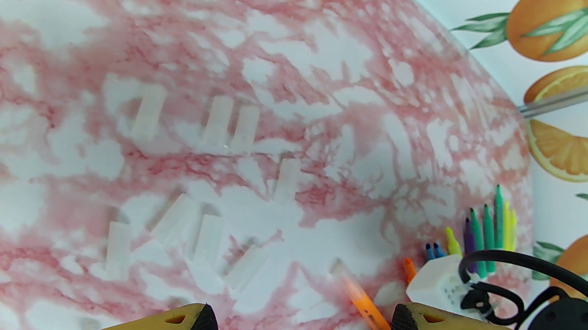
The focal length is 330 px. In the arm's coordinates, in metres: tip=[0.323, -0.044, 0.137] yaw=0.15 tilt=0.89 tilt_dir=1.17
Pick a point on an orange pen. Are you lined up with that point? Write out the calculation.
Orange pen: pixel (361, 301)
Where the gripper would land if lowered straight down: (175, 270)
Gap right in the image ≈ 0.166 m
Gap up in the image ≈ -0.036 m
Image right, in the arm's axes = (cos(yaw), sin(yaw)) = (cos(0.15), sin(0.15)) = (0.989, 0.149)
Image up, in the arm's axes = (-sin(yaw), cos(yaw)) = (-0.149, 0.989)
Move = gap right · image right + gap up · image up = 0.166 · (0.989, 0.149) + (-0.036) · (-0.149, 0.989) = (0.170, -0.011) m
New position = tip + move = (0.323, -0.044) + (0.170, -0.011) = (0.493, -0.055) m
Distance to move = √(0.170² + (-0.011)²) = 0.170 m
Lined up (within 0.02 m)? 0.170 ≥ 0.02, so no
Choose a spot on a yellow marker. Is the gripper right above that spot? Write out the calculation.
Yellow marker: pixel (452, 244)
Where the gripper would land if lowered straight down: (175, 270)
Gap right in the image ≈ 0.333 m
Gap up in the image ≈ 0.007 m
Image right, in the arm's axes = (cos(yaw), sin(yaw)) = (cos(0.15), sin(0.15)) = (0.989, 0.149)
Image up, in the arm's axes = (-sin(yaw), cos(yaw)) = (-0.149, 0.989)
Move = gap right · image right + gap up · image up = 0.333 · (0.989, 0.149) + 0.007 · (-0.149, 0.989) = (0.328, 0.057) m
New position = tip + move = (0.323, -0.044) + (0.328, 0.057) = (0.651, 0.013) m
Distance to move = √(0.328² + 0.057²) = 0.333 m
Lined up (within 0.02 m)? 0.333 ≥ 0.02, so no
